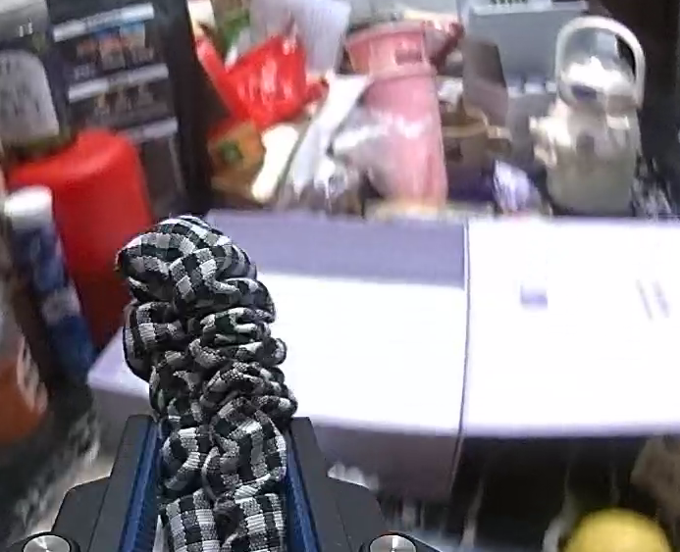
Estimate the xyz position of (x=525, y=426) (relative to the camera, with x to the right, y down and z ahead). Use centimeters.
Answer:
(9.7, 7.5, 29.2)

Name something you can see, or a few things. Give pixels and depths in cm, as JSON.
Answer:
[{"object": "cluttered tabletop", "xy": [36, 469], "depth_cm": 34.8}, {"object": "black-and-white checked fabric scrunchie", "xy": [213, 351], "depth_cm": 11.4}, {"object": "open lilac cardboard box", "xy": [625, 312], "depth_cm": 35.6}]

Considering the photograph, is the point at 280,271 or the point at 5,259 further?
the point at 280,271

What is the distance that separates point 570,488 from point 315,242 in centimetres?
28.6

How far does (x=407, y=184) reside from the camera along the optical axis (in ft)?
1.78

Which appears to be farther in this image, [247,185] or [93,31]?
[247,185]

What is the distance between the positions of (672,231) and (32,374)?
1.595 ft

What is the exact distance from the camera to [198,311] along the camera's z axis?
117mm

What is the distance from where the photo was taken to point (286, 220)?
19.80 inches

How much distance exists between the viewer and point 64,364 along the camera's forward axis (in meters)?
0.41

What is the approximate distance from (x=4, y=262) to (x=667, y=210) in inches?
25.96

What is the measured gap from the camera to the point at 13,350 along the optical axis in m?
0.34

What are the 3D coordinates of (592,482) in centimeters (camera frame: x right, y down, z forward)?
(15.9, 12.3, 33.3)

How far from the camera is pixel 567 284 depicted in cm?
38.8

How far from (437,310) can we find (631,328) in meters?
0.17

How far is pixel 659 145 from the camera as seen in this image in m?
0.78

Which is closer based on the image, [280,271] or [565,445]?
[565,445]

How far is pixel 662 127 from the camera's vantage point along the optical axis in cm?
84.6
